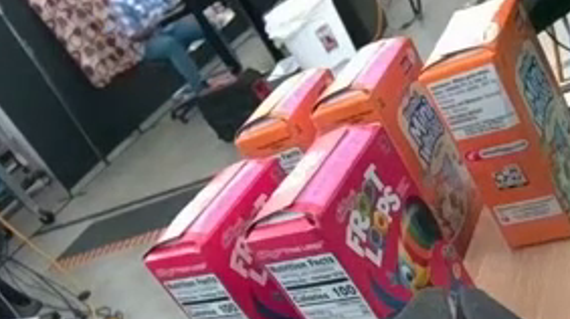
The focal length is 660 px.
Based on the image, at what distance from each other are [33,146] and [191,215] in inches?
207.81

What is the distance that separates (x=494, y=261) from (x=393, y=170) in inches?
4.35

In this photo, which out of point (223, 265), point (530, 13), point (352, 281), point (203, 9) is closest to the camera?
point (352, 281)

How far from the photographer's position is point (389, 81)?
361 millimetres

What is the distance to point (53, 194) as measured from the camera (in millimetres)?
5423

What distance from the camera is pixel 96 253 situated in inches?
163.96

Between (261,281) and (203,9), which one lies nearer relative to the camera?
(261,281)

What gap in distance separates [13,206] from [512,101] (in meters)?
5.26

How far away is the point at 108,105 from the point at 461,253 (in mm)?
5498

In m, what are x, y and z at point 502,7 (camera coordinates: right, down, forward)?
(0.116, -0.081, 0.340)

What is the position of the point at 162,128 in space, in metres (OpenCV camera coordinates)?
(-0.997, -0.253, 5.773)

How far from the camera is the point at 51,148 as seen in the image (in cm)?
536.5

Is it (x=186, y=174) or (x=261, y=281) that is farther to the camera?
(x=186, y=174)

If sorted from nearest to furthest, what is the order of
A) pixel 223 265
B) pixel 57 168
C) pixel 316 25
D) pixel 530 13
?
pixel 223 265
pixel 530 13
pixel 316 25
pixel 57 168

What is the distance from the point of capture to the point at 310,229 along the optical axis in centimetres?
25.1

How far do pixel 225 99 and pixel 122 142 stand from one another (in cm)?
178.0

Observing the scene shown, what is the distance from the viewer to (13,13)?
526.9 cm

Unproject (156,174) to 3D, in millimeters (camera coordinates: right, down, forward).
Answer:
(-881, 115, 4831)

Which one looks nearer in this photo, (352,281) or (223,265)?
(352,281)

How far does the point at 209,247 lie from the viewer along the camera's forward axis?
0.30m

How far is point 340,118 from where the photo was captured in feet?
1.17

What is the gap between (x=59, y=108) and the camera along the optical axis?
542.7 centimetres

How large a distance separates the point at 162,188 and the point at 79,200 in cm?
118.1
